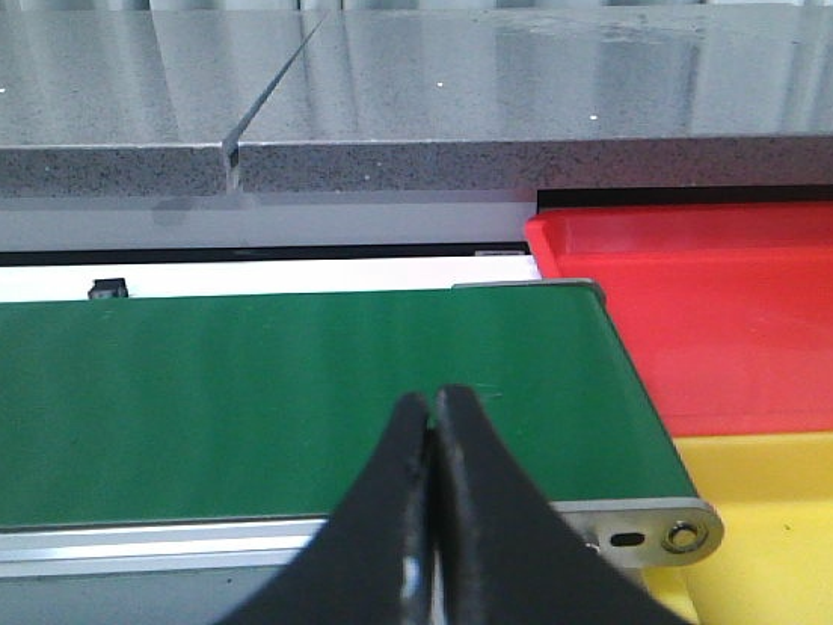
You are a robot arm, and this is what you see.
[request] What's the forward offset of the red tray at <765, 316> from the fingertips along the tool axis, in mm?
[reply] 341mm
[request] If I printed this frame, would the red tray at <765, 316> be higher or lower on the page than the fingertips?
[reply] Higher
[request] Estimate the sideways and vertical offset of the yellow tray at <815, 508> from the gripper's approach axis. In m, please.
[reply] Right by 0.170m, then down by 0.157m
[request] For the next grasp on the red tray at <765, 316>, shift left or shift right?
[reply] Right
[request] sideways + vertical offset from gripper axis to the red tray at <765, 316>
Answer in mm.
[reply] Right by 213mm, then down by 142mm
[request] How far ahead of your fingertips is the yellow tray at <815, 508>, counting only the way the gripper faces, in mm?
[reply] 177mm
